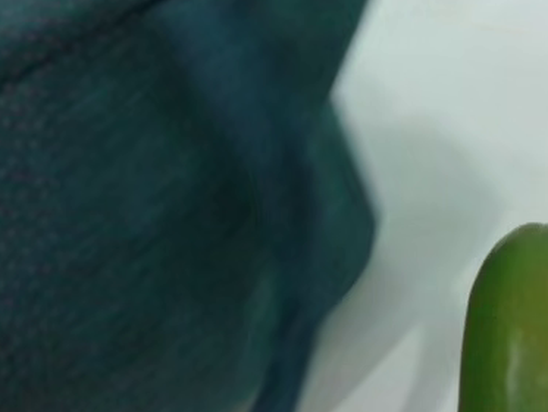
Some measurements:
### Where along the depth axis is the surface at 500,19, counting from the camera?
The distance between the lens and the surface at 500,19 is 0.409 m.

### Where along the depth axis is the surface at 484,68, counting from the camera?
The distance between the lens and the surface at 484,68 is 0.391 m.

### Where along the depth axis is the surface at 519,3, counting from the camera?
The distance between the lens and the surface at 519,3 is 0.412 m.

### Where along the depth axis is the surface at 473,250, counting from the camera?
The distance between the lens and the surface at 473,250 is 0.331 m.

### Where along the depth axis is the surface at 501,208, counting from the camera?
The distance between the lens and the surface at 501,208 is 0.340 m.

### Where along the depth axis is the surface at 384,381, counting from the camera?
The distance between the lens and the surface at 384,381 is 0.307 m.

